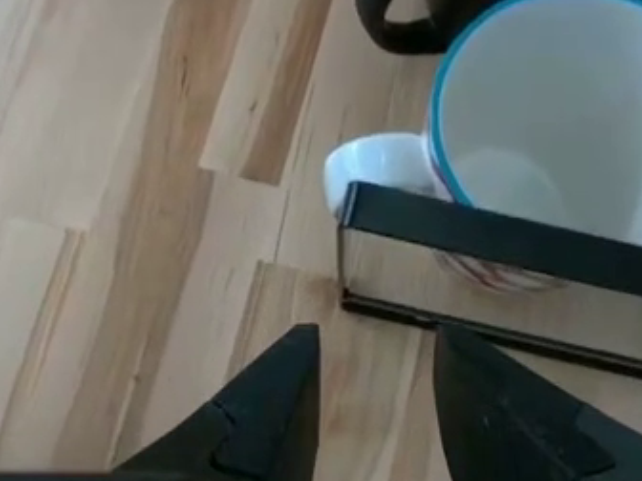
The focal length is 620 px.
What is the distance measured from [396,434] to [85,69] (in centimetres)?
25.4

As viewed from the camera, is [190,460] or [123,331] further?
[123,331]

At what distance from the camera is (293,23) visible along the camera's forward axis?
347 mm

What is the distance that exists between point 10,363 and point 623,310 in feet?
0.939

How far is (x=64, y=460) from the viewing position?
294 mm

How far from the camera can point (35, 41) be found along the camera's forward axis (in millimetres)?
347

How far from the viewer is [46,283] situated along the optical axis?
0.314 metres

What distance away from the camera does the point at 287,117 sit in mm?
333

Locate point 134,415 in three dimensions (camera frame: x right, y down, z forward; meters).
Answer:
(-0.090, 0.084, 0.298)

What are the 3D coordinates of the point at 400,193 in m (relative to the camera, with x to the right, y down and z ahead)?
(0.017, -0.010, 0.132)

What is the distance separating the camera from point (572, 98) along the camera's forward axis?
0.698ft

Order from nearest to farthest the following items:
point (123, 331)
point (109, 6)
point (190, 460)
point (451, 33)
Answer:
point (190, 460) < point (451, 33) < point (123, 331) < point (109, 6)

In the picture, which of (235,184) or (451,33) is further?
(235,184)

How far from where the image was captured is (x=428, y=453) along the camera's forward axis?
0.949 ft

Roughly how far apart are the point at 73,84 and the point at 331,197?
0.215 metres

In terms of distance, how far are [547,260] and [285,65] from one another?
0.244 metres

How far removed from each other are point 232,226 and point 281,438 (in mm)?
258

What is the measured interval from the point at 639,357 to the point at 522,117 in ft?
0.370

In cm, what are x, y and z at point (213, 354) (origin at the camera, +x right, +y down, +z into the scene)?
(-5.3, 5.6, 30.4)

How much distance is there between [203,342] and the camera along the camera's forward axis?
30.5 centimetres

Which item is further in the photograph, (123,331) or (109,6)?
(109,6)

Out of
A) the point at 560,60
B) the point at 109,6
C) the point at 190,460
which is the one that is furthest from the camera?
the point at 109,6

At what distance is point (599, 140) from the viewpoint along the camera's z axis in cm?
22.2
